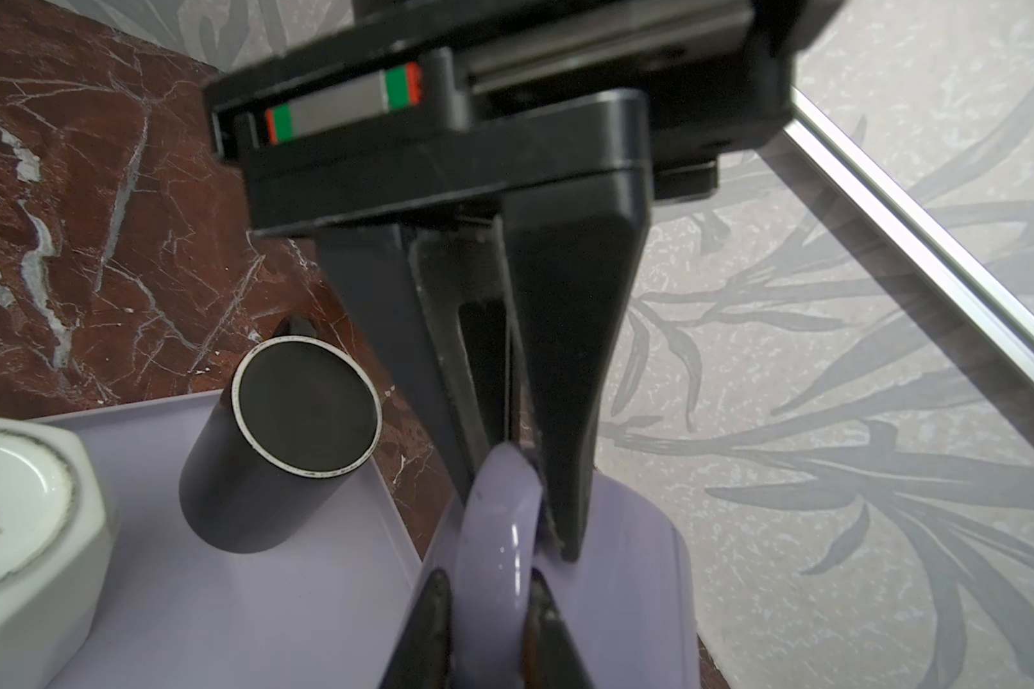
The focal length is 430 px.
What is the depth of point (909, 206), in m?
0.378
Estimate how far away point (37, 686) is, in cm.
16.6
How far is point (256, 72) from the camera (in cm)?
7.4
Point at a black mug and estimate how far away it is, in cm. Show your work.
Location: (288, 437)
Edges: (212, 411), (340, 485)
Size in the image = √((340 - 212)² + (485 - 411)²) = 148 px
Real size ≈ 7.0 cm
Distance from the camera = focal length · real size / size in the image = 430 · 7.0 / 148 = 20.3 cm
